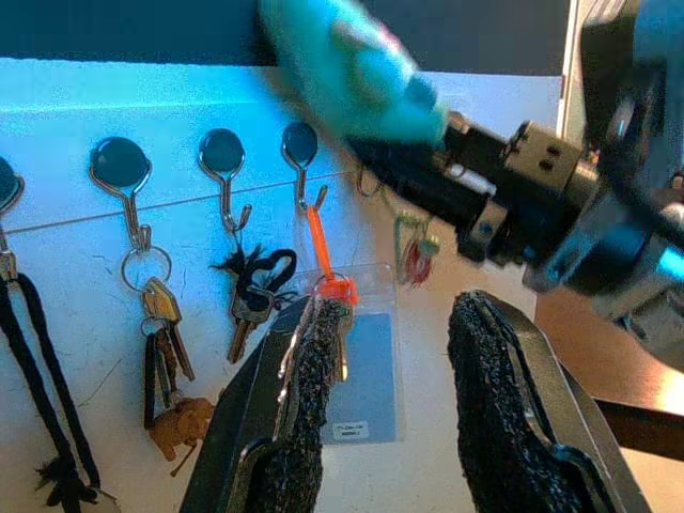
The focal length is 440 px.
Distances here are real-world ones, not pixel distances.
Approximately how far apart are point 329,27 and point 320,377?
13.5cm

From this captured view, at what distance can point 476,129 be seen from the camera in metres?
0.197

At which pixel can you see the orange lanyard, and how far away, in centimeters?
(320, 246), 22.6 centimeters

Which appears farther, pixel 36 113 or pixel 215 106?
pixel 215 106

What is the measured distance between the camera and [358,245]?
25.1cm

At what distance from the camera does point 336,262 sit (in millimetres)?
242

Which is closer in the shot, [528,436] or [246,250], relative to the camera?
[528,436]

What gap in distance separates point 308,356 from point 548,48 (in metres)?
0.390

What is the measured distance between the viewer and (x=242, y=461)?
65 mm

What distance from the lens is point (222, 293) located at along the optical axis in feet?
0.638

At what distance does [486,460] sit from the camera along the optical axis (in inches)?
3.03

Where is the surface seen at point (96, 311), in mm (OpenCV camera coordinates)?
(-91, 20, 159)

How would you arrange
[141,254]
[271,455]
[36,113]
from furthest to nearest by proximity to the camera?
1. [141,254]
2. [36,113]
3. [271,455]

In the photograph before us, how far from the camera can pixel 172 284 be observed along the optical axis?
17.6cm

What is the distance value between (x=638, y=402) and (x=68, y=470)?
0.578 m

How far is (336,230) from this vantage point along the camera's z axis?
23.6 centimetres

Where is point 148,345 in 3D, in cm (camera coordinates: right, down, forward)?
(-7.8, 3.5, 17.2)
